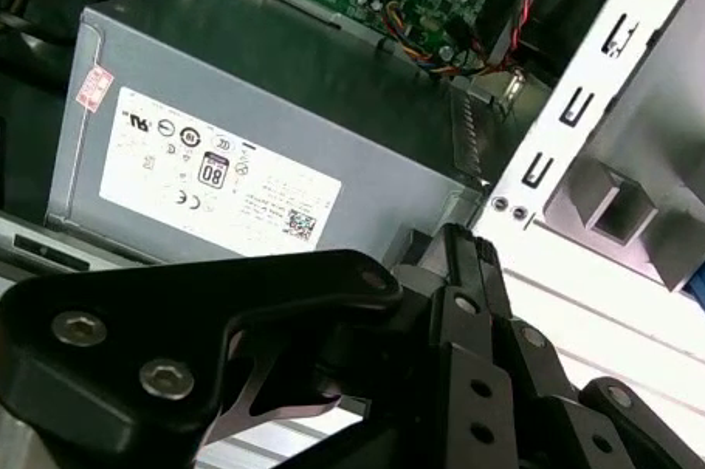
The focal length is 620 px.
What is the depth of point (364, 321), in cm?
11.1
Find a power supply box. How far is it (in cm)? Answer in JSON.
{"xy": [234, 127], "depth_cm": 20.2}
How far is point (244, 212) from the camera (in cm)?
21.8
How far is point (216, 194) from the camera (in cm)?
21.5
